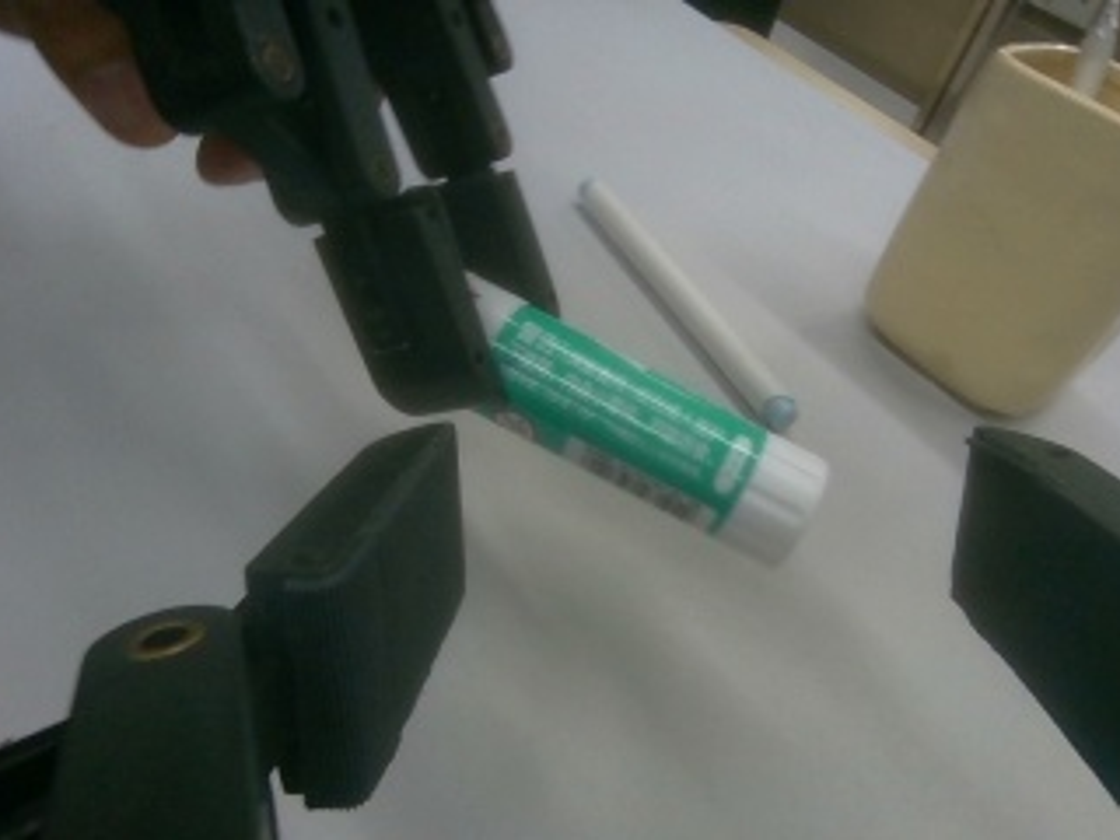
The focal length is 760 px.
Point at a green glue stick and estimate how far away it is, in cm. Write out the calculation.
Location: (593, 407)
Edges: (494, 353), (806, 517)
Span in the image = sqrt((806 - 494)^2 + (517 - 353)^2) = 352 px
True span: about 6.9 cm
Distance = focal length * true span / span in the image = 760 * 6.9 / 352 = 14.9 cm
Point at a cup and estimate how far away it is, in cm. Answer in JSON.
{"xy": [1076, 190], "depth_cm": 23.7}
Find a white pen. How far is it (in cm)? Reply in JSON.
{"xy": [771, 404], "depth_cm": 25.2}
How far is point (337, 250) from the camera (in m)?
0.134
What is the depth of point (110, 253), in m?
0.234
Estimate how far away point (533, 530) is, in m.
0.203
